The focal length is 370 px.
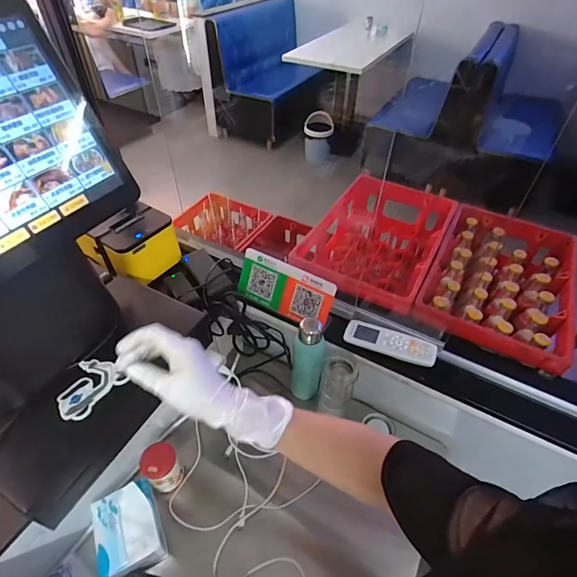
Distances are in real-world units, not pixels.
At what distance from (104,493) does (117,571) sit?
12.5 cm

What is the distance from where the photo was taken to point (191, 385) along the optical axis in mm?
378

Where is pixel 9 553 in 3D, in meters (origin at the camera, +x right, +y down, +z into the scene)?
(-0.369, 0.351, 0.487)

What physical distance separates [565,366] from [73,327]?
801 millimetres

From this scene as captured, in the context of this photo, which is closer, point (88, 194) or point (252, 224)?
point (88, 194)

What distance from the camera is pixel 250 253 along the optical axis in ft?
2.40

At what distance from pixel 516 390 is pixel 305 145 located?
2520 mm

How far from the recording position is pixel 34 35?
0.40 m

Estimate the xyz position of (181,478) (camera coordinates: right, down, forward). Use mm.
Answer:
(-192, 342, 661)

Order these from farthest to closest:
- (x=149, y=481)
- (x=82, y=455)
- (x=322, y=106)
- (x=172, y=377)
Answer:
(x=322, y=106) > (x=149, y=481) > (x=82, y=455) > (x=172, y=377)

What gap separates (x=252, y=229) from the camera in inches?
50.64

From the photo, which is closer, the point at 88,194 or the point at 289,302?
the point at 88,194

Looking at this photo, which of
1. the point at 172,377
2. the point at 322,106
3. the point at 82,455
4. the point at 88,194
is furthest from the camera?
the point at 322,106

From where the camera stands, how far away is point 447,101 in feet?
6.90

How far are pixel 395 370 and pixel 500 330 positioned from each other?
0.763 feet

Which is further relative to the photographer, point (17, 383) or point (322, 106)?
point (322, 106)

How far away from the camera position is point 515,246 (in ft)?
3.02

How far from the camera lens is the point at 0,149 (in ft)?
1.26

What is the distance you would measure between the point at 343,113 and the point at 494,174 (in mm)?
1773

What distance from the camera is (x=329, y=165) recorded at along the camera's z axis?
2712mm

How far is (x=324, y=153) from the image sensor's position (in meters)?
2.72

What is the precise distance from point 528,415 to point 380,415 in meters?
0.25

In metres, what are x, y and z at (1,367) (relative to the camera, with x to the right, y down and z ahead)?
(-0.348, 0.096, 0.446)
